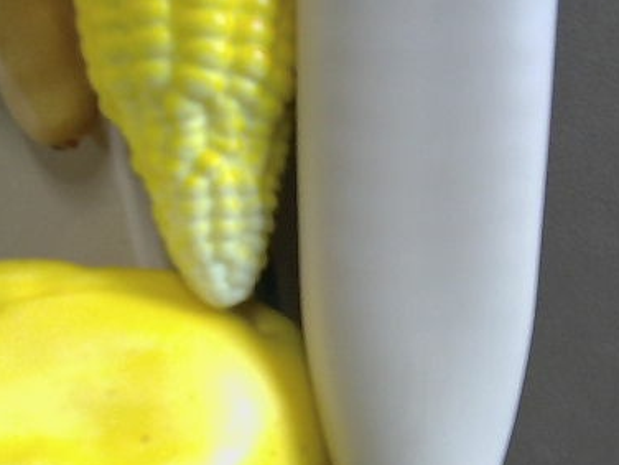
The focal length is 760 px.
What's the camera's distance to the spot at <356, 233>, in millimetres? Around 121 millimeters.
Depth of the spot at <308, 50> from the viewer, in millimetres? Roughly 125 millimeters from the viewpoint.
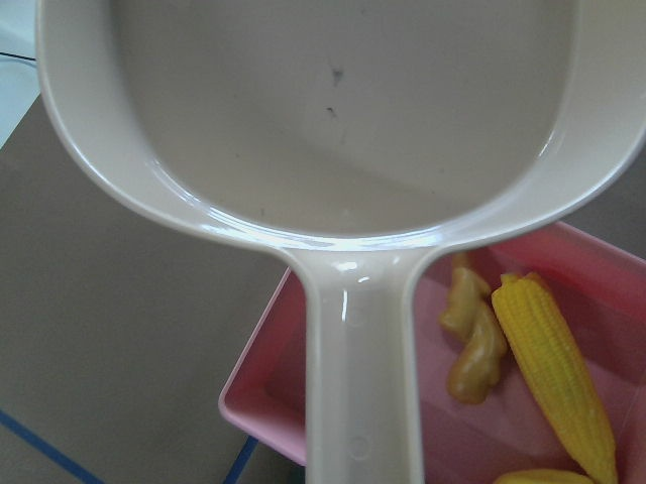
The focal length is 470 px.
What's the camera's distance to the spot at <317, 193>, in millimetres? Around 189 millimeters.
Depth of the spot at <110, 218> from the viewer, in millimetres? Roughly 499 millimeters from the viewpoint.
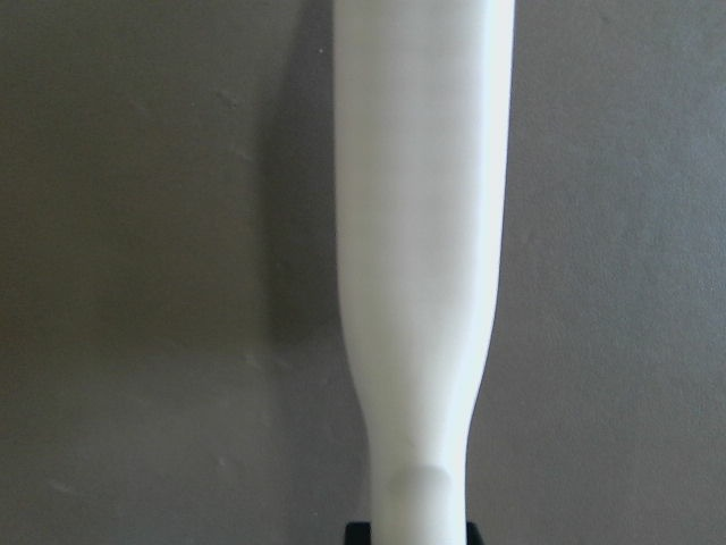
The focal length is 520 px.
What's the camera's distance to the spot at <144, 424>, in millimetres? Around 197 millimeters.
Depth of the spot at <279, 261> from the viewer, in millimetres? Roughly 193 millimeters from the viewpoint.
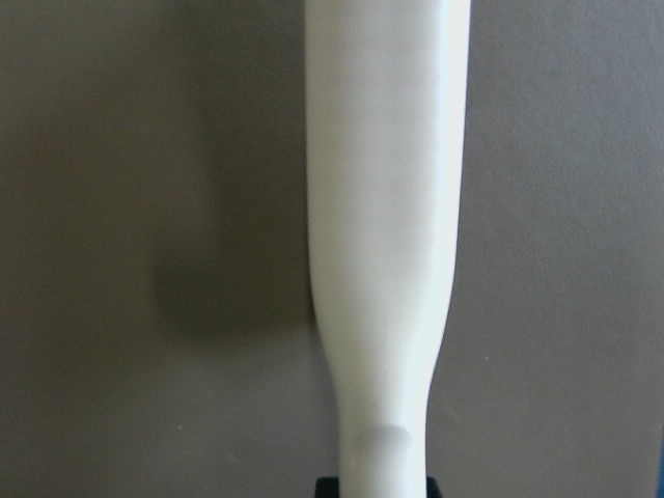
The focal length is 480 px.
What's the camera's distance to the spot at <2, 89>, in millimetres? Around 177 millimeters.
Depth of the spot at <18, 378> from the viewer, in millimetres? Roughly 193 millimeters from the viewpoint.
